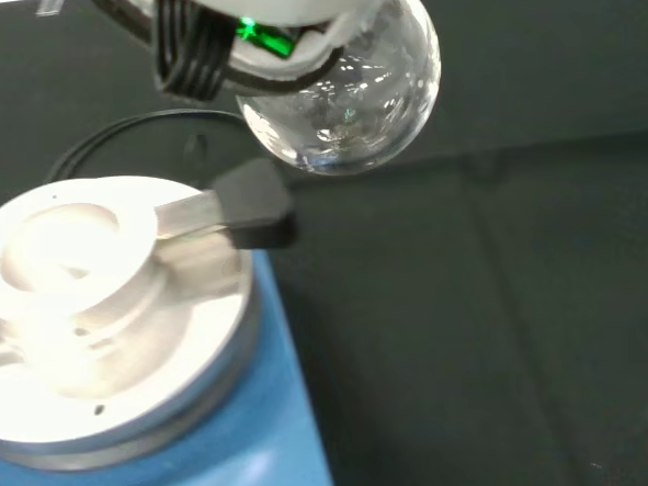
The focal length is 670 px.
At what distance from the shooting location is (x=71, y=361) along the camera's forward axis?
265 millimetres

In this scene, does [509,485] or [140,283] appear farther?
[509,485]

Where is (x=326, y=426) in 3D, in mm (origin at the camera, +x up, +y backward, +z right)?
(-93, -341, 1)

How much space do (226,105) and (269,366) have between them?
0.911ft

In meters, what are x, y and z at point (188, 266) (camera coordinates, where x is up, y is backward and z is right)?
(-0.010, -0.291, -0.059)

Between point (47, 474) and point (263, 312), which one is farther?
point (263, 312)

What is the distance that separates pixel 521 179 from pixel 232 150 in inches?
7.93

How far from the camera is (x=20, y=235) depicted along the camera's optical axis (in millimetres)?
285

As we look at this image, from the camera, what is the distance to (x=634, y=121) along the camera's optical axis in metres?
0.477

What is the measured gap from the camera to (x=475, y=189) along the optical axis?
443 mm

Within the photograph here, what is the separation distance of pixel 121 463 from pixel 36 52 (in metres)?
0.454

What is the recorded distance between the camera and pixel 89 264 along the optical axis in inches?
11.31

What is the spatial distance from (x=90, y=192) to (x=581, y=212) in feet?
0.965

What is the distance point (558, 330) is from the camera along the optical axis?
36.7 cm

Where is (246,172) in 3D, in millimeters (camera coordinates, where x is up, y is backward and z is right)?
(31, -294, -34)

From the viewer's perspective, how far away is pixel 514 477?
1.046 ft

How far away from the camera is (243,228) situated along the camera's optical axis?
27.4cm

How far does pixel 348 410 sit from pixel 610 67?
0.354 meters

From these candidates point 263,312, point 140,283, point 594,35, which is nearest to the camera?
point 140,283

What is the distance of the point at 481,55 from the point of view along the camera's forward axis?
0.547 m

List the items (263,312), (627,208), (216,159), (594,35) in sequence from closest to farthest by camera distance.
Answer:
(263,312) < (627,208) < (216,159) < (594,35)

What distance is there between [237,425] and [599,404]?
0.183m

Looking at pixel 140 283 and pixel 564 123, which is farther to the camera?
pixel 564 123
